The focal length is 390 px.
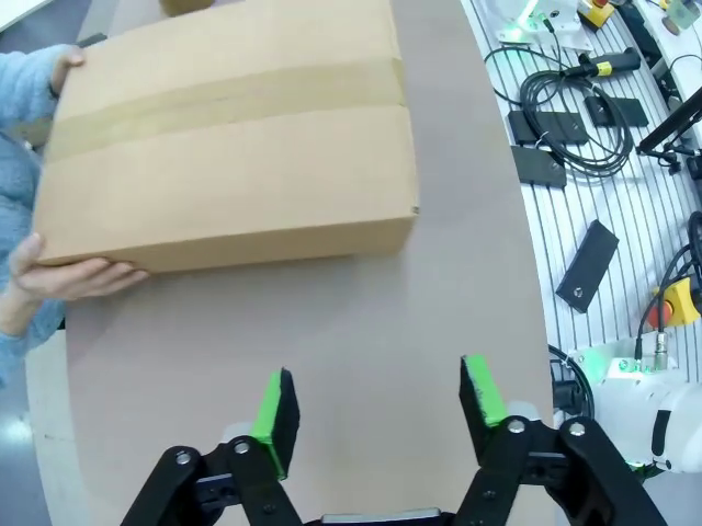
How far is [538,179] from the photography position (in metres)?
0.590

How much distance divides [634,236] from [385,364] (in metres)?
0.515

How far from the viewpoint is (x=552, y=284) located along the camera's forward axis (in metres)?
0.570

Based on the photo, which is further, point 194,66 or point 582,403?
point 582,403

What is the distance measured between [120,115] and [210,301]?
0.751ft

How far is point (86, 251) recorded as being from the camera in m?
0.303

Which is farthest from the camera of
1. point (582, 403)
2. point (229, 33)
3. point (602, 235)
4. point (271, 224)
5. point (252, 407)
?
point (602, 235)

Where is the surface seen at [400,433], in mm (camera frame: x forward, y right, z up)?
(406, 48, -165)

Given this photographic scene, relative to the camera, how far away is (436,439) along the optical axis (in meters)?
0.404

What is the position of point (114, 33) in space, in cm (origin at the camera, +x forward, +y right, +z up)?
(50.6, -42.7, 43.8)

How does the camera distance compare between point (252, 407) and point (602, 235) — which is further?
point (602, 235)

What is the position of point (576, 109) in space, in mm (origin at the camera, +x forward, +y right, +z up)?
(622, 416, 327)

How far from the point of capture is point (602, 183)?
0.598 meters

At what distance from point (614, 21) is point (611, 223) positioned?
570 millimetres

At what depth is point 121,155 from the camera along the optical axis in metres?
0.316

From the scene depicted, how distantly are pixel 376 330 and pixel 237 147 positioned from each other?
0.235 meters

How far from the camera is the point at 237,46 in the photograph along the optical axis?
0.333m

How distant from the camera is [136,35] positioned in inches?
13.55

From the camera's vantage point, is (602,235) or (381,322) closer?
(381,322)

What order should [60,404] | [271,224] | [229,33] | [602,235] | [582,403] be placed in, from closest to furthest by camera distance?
[271,224]
[229,33]
[582,403]
[602,235]
[60,404]

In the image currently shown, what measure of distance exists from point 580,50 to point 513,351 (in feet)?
2.201

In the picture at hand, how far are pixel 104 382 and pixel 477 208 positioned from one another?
0.505 m

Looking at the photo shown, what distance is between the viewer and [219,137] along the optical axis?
12.41 inches
